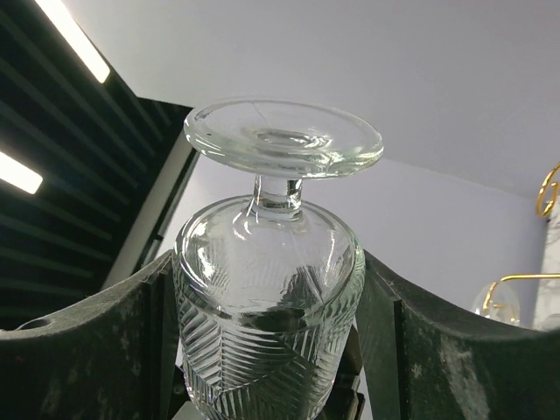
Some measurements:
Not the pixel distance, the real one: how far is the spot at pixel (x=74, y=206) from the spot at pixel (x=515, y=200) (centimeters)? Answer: 237.3 centimeters
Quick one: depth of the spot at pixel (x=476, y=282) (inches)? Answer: 33.6 inches
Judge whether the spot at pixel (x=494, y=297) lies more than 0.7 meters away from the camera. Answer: No
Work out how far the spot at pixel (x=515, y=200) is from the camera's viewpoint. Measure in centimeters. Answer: 90.9 centimeters
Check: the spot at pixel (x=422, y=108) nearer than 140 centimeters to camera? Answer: Yes
